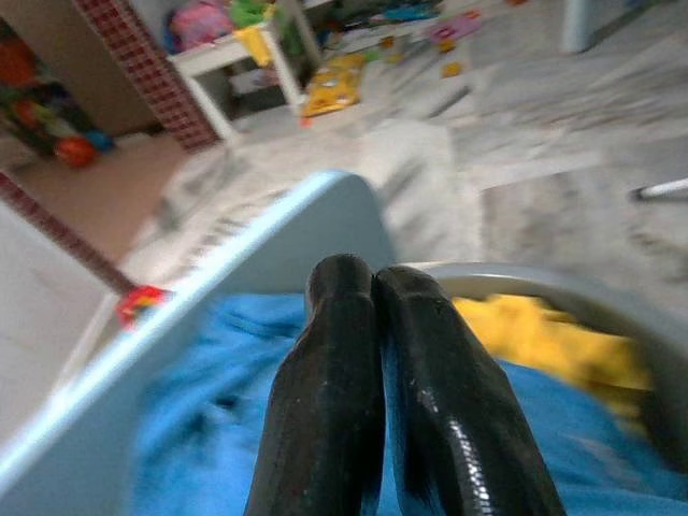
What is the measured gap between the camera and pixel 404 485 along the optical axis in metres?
0.066

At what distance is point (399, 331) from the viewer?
0.070 metres

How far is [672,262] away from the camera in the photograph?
2.764 feet

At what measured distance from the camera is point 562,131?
1.171 metres

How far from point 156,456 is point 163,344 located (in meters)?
0.069

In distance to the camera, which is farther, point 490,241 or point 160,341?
point 490,241

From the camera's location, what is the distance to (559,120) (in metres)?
1.202

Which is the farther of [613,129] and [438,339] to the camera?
[613,129]

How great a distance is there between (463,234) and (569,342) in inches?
33.88

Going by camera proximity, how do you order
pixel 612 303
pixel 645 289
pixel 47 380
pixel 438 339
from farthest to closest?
pixel 47 380 > pixel 645 289 > pixel 612 303 > pixel 438 339

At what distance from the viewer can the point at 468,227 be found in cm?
106.7

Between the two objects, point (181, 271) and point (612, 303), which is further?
point (181, 271)

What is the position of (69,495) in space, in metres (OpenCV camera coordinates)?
(-0.167, 0.143, 0.265)

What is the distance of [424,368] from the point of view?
62mm

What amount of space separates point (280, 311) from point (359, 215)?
127mm

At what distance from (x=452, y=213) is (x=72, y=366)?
3.494 ft

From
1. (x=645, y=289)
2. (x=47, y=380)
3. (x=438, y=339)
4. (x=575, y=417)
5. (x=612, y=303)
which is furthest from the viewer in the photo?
(x=47, y=380)

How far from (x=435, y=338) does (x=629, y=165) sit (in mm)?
1177

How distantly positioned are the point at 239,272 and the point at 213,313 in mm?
34

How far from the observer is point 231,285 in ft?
0.998

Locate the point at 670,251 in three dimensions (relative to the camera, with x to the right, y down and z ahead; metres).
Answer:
(0.640, -0.016, 0.856)

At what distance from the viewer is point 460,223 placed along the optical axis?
3.559 ft

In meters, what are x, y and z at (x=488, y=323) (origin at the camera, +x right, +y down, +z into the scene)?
(0.080, 0.036, 0.247)
